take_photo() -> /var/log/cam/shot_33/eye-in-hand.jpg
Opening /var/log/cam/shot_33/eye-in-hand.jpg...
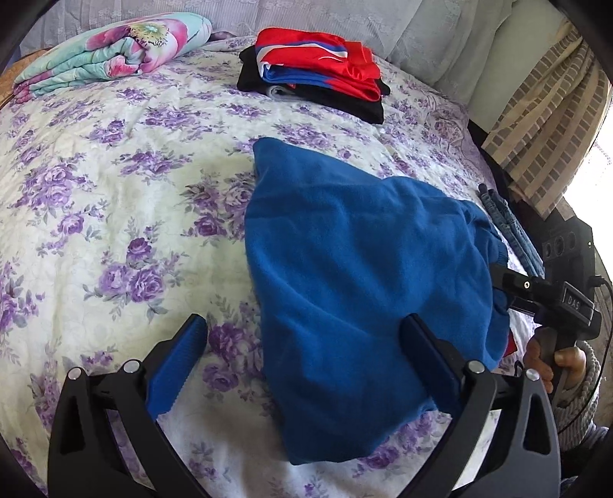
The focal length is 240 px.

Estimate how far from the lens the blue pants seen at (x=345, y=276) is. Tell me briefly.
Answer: The blue pants seen at (x=345, y=276) sits about 10.1 centimeters away.
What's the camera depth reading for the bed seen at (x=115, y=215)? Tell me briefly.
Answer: The depth is 11.3 centimeters.
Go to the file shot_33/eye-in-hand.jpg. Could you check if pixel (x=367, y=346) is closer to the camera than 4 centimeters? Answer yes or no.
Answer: No.
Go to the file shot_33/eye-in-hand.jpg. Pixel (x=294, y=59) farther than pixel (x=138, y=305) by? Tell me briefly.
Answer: About 18.5 centimeters further away.
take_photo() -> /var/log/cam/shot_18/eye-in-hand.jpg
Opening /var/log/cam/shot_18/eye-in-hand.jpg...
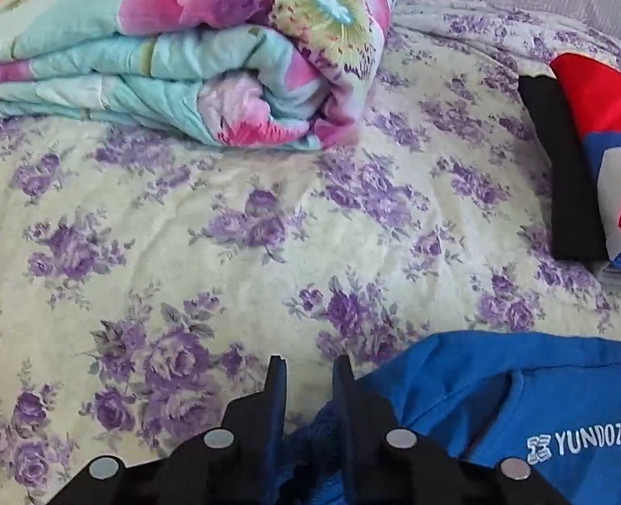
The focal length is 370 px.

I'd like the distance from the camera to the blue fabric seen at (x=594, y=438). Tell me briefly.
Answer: Roughly 13.7 centimeters.
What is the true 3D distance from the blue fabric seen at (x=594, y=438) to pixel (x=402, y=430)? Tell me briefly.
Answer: Around 15.4 centimeters.
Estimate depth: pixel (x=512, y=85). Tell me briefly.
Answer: Around 38.6 centimeters.
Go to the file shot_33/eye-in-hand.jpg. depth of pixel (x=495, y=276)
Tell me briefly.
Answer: Somewhere near 14.0 centimeters.
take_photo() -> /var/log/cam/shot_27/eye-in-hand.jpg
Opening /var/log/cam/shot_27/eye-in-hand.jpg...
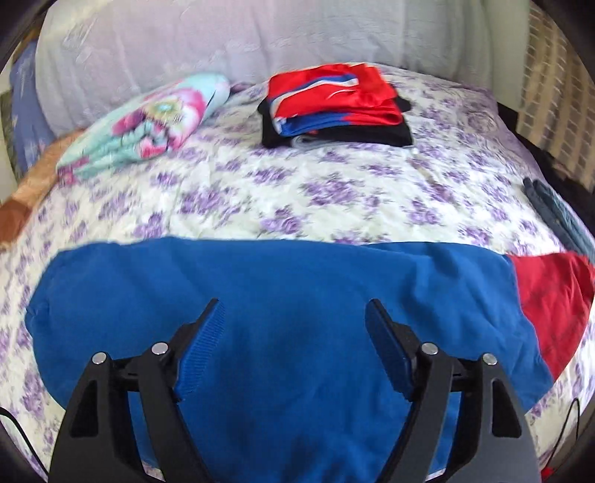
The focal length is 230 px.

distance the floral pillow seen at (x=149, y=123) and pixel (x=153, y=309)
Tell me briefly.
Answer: Just about 37.4 centimeters.
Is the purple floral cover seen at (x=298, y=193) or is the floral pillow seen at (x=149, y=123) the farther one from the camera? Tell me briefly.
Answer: That's the floral pillow.
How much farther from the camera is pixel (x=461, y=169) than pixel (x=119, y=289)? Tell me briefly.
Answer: The gap is 20.2 centimeters.
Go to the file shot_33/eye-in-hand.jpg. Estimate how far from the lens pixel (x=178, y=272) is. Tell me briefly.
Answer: Its depth is about 11.1 centimeters.
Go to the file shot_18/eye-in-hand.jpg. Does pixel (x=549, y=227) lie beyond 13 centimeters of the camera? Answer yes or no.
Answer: Yes.
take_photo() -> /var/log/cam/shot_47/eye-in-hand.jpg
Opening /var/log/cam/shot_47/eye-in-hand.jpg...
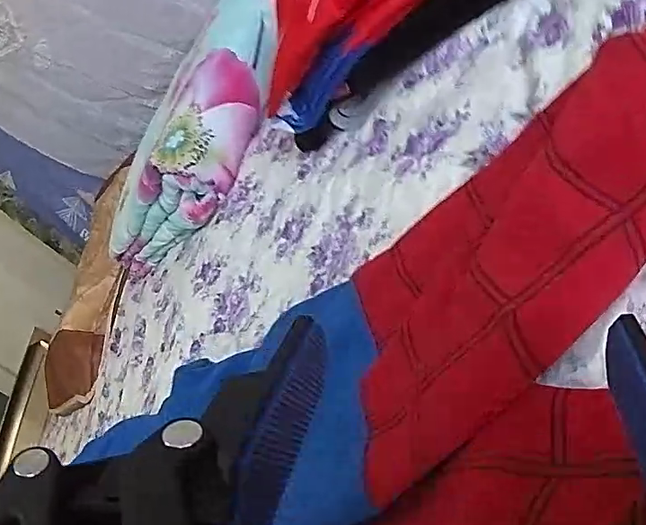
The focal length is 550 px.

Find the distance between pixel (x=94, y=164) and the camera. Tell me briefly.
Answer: Pixel (x=94, y=164) sits about 135.2 centimeters away.
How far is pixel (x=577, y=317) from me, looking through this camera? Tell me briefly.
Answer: Pixel (x=577, y=317) sits about 17.4 centimeters away.
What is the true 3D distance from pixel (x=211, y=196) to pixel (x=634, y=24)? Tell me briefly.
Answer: Close to 52.1 centimeters.
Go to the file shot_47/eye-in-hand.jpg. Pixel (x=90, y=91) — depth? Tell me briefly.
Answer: About 113.8 centimeters from the camera.
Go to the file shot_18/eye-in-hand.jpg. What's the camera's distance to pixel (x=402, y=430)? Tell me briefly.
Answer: About 7.8 centimeters.
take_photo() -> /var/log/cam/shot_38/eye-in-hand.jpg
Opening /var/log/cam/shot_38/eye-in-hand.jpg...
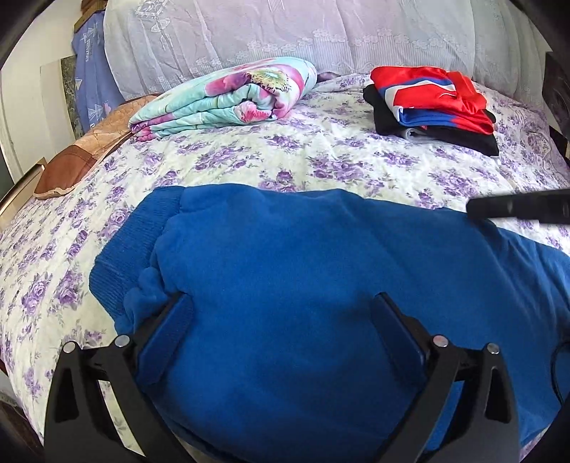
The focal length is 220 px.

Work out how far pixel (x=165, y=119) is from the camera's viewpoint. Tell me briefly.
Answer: Estimated at 41.5 centimeters.
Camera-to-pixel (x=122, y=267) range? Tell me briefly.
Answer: It's roughly 9.0 centimeters from the lens.
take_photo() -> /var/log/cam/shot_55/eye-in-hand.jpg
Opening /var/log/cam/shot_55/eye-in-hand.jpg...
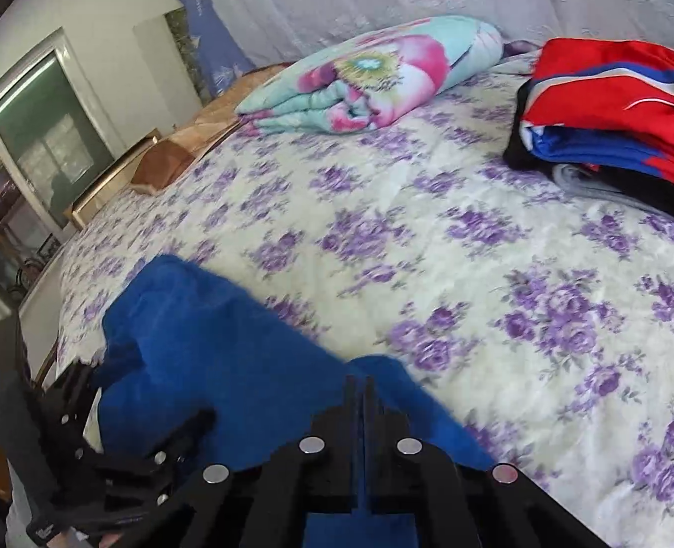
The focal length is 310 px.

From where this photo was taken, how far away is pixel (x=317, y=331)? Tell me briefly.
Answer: 20.0 centimeters, roughly.
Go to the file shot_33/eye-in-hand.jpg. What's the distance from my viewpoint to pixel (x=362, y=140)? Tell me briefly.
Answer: About 31.7 centimeters.
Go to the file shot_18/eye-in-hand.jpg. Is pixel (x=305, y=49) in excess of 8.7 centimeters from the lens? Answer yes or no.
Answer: Yes.
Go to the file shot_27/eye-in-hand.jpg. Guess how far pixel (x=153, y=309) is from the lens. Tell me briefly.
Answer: Roughly 13.3 centimeters from the viewpoint.
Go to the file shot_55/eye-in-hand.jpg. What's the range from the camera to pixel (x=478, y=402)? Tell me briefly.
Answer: 13.3 centimeters, roughly.
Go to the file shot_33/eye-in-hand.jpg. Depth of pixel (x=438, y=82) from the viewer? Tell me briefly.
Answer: Close to 64.7 centimeters.
